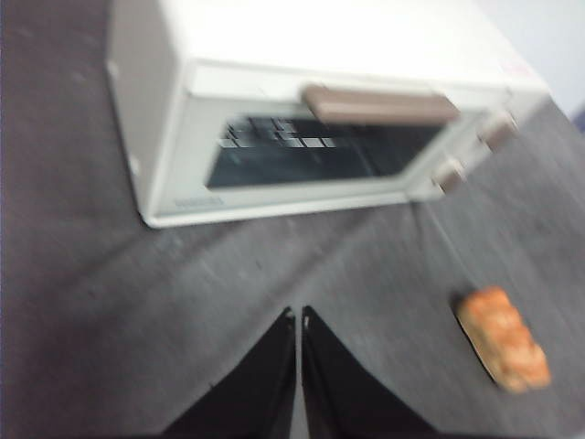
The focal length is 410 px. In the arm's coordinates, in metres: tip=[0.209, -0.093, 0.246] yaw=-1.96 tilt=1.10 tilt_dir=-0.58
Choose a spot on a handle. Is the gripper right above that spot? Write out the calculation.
Handle: pixel (332, 105)
Spot straight below the gripper: below the image
Error right in the image ≈ 0.033 m
Error up in the image ≈ 0.162 m
Image right, in the arm's axes = (cos(yaw), sin(yaw)) = (cos(-1.96), sin(-1.96)) = (-0.379, -0.925)
Image up, in the arm's axes = (-sin(yaw), cos(yaw)) = (0.925, -0.379)
Move = error right × image right + error up × image up = 0.033 × (-0.379, -0.925) + 0.162 × (0.925, -0.379) = (0.137, -0.092) m
Goal = tip + move = (0.209, -0.093) + (0.137, -0.092) = (0.346, -0.185) m
Length of the move = √(0.137² + (-0.092)²) = 0.165 m
Lined up (within 0.02 m)? 0.165 ≥ 0.02, so no
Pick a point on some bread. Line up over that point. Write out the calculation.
Bread: pixel (506, 349)
Spot straight below the gripper: below the image
Error right in the image ≈ 0.290 m
Error up in the image ≈ 0.105 m
Image right, in the arm's axes = (cos(yaw), sin(yaw)) = (cos(-1.96), sin(-1.96)) = (-0.379, -0.925)
Image up, in the arm's axes = (-sin(yaw), cos(yaw)) = (0.925, -0.379)
Move = error right × image right + error up × image up = 0.290 × (-0.379, -0.925) + 0.105 × (0.925, -0.379) = (-0.013, -0.308) m
Goal = tip + move = (0.209, -0.093) + (-0.013, -0.308) = (0.196, -0.401) m
Length of the move = √((-0.013)² + (-0.308)²) = 0.308 m
Already lined up (within 0.02 m)? 0.308 ≥ 0.02, so no
